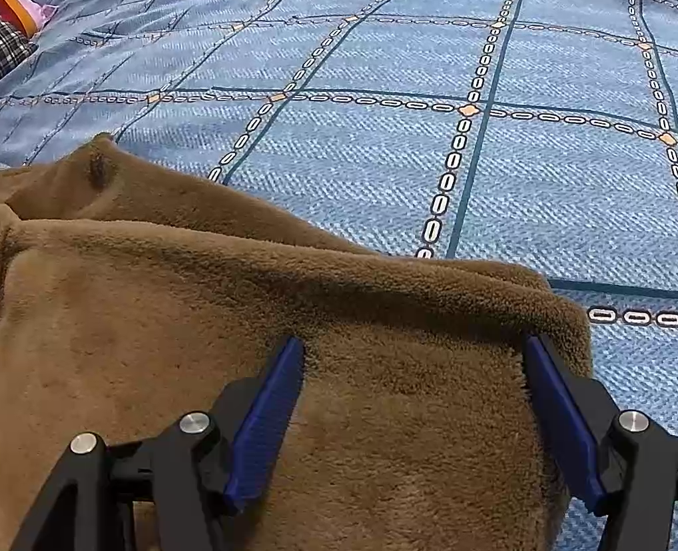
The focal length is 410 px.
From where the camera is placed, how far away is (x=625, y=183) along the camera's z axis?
17.0 centimetres

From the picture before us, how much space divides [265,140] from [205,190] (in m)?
0.081

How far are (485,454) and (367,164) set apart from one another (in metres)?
0.162

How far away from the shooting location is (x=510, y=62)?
243 mm

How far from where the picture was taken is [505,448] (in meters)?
0.091

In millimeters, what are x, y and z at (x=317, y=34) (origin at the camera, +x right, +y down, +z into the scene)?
(-26, -205, 310)

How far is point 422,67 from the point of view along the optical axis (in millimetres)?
256

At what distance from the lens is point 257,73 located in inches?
11.57

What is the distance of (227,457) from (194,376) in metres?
0.050

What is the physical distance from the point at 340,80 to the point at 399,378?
0.228 metres

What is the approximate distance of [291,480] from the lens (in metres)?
0.099

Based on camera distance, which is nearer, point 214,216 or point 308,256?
point 308,256

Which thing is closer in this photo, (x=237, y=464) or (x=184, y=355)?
(x=237, y=464)

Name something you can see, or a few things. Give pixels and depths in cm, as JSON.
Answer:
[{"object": "bed", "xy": [615, 82], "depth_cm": 21.2}, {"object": "brown fuzzy pants", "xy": [202, 334], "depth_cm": 12.4}, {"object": "blue blanket", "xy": [548, 174], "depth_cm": 18.4}]

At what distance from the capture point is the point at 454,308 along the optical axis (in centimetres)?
10.7

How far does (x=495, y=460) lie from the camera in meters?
0.090

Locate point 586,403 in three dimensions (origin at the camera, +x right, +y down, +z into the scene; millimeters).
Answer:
(53, 30, 75)
